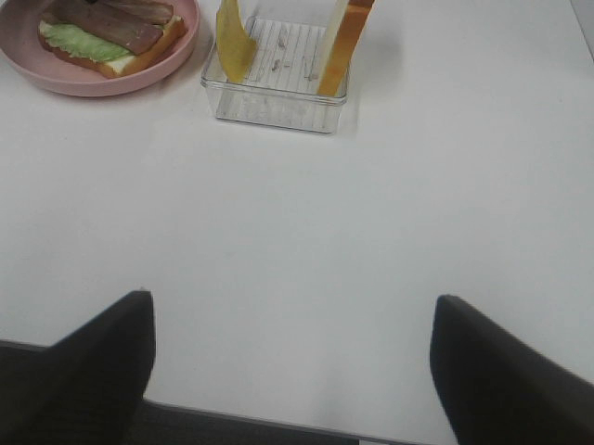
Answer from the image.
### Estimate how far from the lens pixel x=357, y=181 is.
Around 41.4 centimetres

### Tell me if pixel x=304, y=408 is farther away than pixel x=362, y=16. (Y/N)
N

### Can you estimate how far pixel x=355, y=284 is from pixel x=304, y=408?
Around 9.7 centimetres

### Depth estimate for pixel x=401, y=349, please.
Around 33.1 centimetres

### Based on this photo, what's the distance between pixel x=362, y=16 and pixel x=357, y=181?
Around 13.9 centimetres

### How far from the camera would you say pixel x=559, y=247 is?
Around 38.4 centimetres

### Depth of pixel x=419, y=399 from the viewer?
Around 31.2 centimetres

